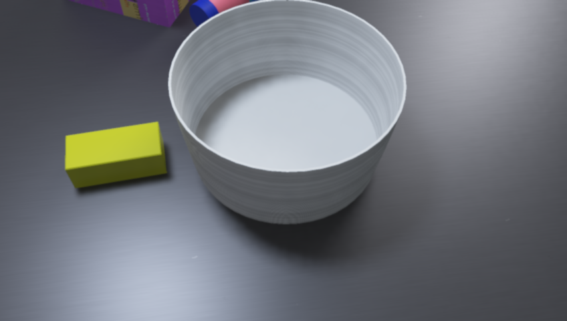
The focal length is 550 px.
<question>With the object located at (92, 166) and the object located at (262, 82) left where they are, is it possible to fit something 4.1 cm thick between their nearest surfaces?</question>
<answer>no</answer>
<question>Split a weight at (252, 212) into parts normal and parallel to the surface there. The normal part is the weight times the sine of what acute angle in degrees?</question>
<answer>~6°</answer>
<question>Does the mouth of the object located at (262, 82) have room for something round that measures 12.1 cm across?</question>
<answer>yes</answer>
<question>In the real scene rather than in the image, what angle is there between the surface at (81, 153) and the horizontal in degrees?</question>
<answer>~0°</answer>
